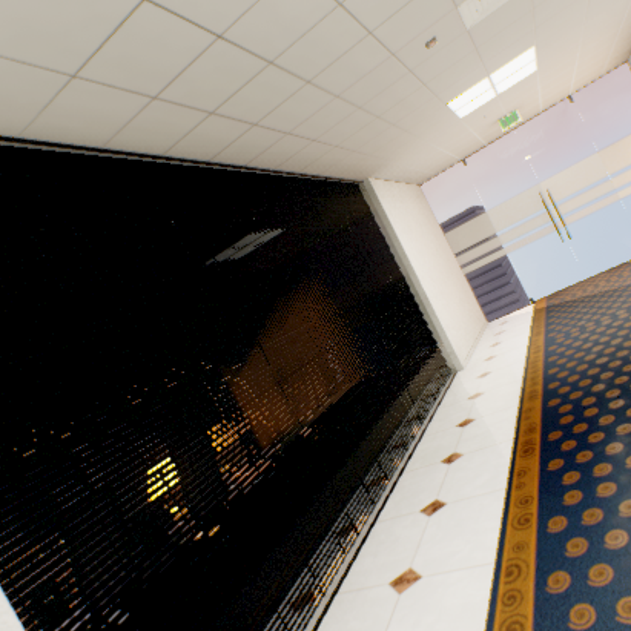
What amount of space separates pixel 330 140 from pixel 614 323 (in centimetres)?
369

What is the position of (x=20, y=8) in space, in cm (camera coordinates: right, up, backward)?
(-104, 109, -187)

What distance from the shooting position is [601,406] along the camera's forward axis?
139 inches

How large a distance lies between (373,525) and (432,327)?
3.85 m

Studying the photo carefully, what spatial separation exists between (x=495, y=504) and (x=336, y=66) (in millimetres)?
3055

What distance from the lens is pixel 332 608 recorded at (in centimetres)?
280

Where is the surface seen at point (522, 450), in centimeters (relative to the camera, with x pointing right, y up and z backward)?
(153, -100, -348)

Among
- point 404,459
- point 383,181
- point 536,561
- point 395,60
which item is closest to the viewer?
point 536,561

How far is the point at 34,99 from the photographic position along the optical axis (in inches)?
92.0

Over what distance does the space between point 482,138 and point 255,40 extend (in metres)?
6.49

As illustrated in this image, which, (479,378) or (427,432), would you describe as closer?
(427,432)

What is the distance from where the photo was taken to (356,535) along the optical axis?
3.48 meters

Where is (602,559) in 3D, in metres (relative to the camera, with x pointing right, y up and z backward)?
(1.29, -1.09, -2.07)

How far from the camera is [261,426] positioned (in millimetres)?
3177

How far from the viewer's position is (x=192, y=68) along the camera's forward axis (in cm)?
266

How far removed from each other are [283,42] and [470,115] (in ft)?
14.0

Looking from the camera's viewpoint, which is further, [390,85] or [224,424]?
[390,85]

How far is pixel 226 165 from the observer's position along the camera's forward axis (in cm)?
410

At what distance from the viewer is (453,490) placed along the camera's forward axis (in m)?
3.45

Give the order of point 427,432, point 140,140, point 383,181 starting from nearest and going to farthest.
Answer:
point 140,140, point 427,432, point 383,181

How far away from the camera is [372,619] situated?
252cm

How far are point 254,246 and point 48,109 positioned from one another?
183cm

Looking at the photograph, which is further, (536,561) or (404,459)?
(404,459)
